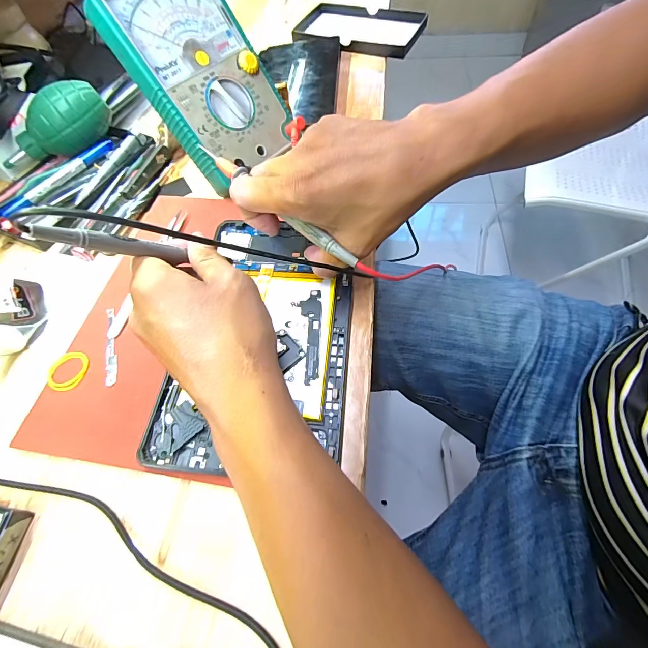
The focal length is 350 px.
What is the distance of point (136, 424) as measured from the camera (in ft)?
0.738

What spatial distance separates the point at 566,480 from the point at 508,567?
96 mm

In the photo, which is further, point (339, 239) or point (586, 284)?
point (586, 284)

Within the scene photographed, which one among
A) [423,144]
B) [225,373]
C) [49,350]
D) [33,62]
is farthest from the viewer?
[33,62]

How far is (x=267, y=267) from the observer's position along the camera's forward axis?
0.286m

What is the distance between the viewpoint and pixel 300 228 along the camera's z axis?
0.237m

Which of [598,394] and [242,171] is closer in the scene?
[242,171]

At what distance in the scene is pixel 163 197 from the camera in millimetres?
348

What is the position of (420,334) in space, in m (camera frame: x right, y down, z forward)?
(0.099, 0.011, 0.355)

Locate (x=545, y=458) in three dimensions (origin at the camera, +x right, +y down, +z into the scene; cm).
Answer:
(21.6, 13.1, 33.7)

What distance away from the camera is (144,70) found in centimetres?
27.9

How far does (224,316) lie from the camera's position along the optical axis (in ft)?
0.599

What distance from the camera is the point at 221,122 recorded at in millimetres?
312

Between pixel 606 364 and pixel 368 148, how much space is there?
29.1 centimetres

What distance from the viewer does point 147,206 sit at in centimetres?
34.9

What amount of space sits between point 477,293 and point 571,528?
0.762 feet

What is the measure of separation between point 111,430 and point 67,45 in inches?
25.69

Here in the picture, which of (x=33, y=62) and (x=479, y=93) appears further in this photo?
(x=33, y=62)

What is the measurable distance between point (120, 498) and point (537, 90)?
36.5 centimetres

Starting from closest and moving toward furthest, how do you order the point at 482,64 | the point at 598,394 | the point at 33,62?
the point at 598,394
the point at 33,62
the point at 482,64

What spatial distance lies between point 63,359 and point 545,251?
1265 millimetres

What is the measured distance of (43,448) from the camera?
227mm

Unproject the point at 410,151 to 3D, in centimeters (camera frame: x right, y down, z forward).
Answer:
(5.1, -10.3, 20.6)
